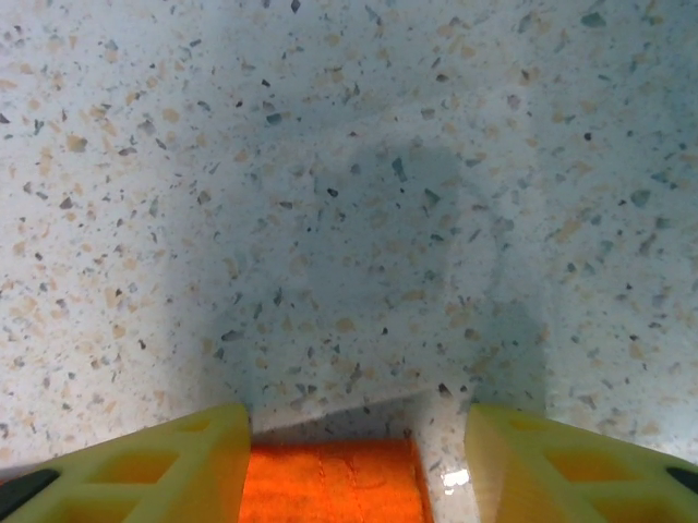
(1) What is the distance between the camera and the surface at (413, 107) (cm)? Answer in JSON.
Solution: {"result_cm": 8.4}
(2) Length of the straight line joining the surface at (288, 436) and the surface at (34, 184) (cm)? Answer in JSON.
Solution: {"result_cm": 7.8}
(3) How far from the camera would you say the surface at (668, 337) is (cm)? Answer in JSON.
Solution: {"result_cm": 8.7}
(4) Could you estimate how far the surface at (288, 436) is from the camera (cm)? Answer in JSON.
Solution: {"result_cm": 9.6}
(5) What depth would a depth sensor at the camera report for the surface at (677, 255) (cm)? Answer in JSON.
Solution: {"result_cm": 8.4}
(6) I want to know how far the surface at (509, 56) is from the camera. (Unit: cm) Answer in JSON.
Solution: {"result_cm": 8.1}
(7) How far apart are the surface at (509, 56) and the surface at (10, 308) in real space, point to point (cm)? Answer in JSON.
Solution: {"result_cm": 12.0}
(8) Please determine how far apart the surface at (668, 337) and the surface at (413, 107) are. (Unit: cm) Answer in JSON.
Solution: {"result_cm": 7.0}
